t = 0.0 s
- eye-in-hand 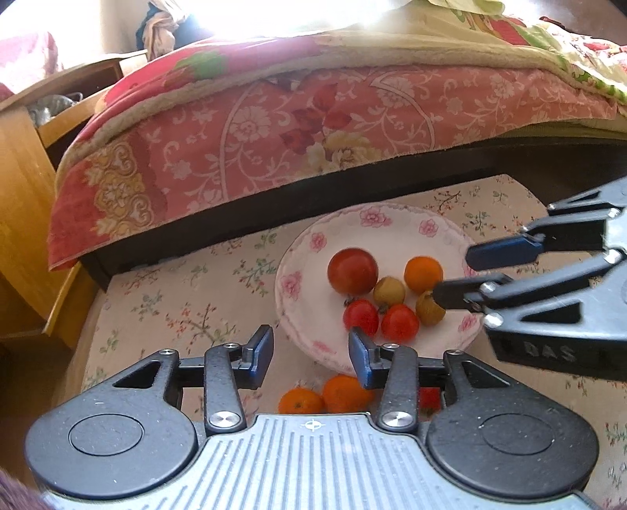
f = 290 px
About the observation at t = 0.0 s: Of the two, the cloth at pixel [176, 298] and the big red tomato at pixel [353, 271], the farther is the cloth.
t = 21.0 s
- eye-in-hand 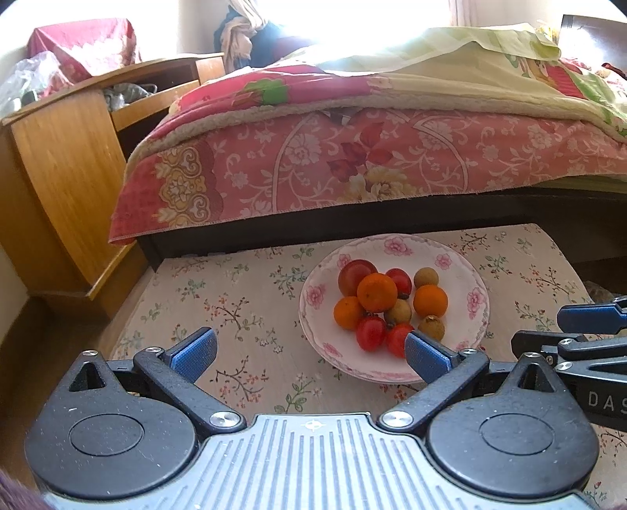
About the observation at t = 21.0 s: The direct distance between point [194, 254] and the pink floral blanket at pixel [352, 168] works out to 10.2 inches.
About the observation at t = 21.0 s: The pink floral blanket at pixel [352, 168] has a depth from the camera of 13.4 inches.
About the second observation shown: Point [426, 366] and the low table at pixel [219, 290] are 11.6 inches apart.
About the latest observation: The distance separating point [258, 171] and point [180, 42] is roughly 94.1 inches.
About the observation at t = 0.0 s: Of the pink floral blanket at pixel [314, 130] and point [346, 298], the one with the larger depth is the pink floral blanket at pixel [314, 130].
